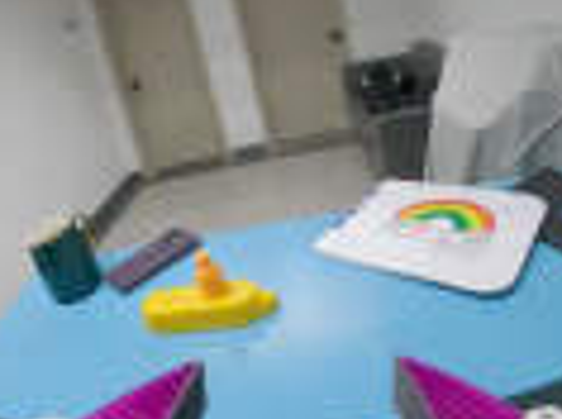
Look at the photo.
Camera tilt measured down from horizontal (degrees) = 27
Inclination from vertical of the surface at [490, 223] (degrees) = 85
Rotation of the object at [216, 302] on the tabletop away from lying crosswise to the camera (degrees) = 2
